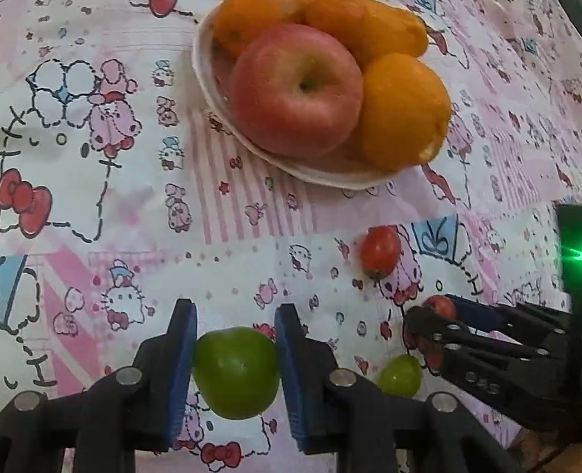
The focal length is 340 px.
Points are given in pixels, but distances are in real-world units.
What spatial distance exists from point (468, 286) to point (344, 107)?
0.642ft

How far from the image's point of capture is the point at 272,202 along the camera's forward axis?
221 millimetres

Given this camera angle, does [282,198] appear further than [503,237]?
No

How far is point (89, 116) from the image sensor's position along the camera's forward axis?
0.597ft

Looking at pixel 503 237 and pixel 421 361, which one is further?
pixel 503 237

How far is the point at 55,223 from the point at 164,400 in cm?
14.3

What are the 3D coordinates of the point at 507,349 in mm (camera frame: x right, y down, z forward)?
(122, 62, 155)

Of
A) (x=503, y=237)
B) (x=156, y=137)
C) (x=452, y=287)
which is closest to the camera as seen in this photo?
(x=156, y=137)

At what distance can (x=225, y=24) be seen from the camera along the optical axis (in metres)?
0.200

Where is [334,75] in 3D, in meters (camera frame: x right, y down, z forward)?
(0.027, -0.089, 0.176)

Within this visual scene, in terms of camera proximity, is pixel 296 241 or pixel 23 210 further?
pixel 296 241

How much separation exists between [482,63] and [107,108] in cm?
48.1

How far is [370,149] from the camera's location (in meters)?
0.221

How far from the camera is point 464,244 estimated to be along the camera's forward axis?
0.923 ft

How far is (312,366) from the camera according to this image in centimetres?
9.0

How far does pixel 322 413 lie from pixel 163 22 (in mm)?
283

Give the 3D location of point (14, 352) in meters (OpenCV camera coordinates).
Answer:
(-0.143, 0.065, 0.130)

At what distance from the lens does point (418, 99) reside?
7.63 inches

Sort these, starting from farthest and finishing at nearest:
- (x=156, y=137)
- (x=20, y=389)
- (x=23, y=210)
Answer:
(x=156, y=137) > (x=23, y=210) > (x=20, y=389)

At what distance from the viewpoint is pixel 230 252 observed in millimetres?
203

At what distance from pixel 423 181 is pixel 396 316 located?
11.8cm

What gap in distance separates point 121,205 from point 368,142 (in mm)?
160

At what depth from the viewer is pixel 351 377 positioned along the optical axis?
3.25 inches
